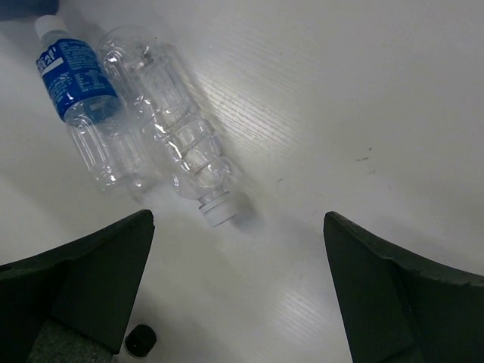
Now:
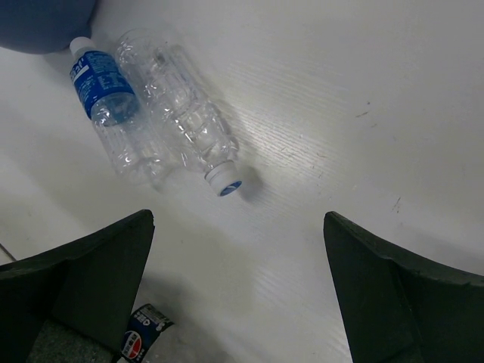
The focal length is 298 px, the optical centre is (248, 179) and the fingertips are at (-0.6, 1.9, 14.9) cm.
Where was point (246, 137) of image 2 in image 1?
[238, 157]
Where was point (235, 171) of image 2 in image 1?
[231, 203]
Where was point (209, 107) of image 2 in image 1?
[203, 124]
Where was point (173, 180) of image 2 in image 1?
[157, 194]
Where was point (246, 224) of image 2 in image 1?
[236, 252]
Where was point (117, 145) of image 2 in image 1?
[98, 159]
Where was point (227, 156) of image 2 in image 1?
[221, 183]
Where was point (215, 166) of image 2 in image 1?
[211, 198]
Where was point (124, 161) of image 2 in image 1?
[108, 179]
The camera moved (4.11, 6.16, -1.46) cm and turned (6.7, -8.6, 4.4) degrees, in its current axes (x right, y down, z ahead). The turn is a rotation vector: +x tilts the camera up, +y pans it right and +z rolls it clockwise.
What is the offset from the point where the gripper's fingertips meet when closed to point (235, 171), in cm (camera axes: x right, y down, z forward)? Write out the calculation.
In image 1: (231, 203)
Lens distortion: small
With the camera's turn undone = (231, 203) rotated by (-6.7, 8.6, -4.4) degrees = (279, 238)
Shift in y = 238 - 171 = 67 px
Pixels from centre = 238 - 179 = 59 px
Depth = (focal length * move down - pixels from centre * move ahead) / shift = (298 * 6.16 - 59 * (-1.46)) / 67 = (1835.68 - (-86.14)) / 67 = 1921.82 / 67 = 28.7 cm
Right of the camera = (x - centre x) * depth / focal length = (235 - 248) * 28.7 / 298 = -1.3 cm
Down from the camera = (y - centre y) * depth / focal length = (171 - 179) * 28.7 / 298 = -0.8 cm
Offset = (right, down, depth) - fingertips = (-1.3, -0.8, 28.7) - (-0.6, 1.9, 14.9) = (-0.7, -2.7, 13.8) cm
Would closing now pinch that exact spot? no
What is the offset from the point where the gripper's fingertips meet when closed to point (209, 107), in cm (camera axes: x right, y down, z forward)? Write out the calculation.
In image 1: (203, 124)
Lens distortion: small
With the camera's turn undone = (203, 124) rotated by (-6.7, 8.6, -4.4) degrees = (246, 162)
Shift in y = 162 - 107 = 55 px
Pixels from centre = 162 - 179 = -17 px
Depth = (focal length * move down - pixels from centre * move ahead) / shift = (298 * 6.16 - (-17) * (-1.46)) / 55 = (1835.68 - 24.82) / 55 = 1810.86 / 55 = 32.9 cm
Right of the camera = (x - centre x) * depth / focal length = (209 - 248) * 32.9 / 298 = -4.3 cm
Down from the camera = (y - centre y) * depth / focal length = (107 - 179) * 32.9 / 298 = -7.9 cm
Offset = (right, down, depth) - fingertips = (-4.3, -7.9, 32.9) - (-0.6, 1.9, 14.9) = (-3.7, -9.8, 18.0) cm
Would closing now pinch that exact spot? no
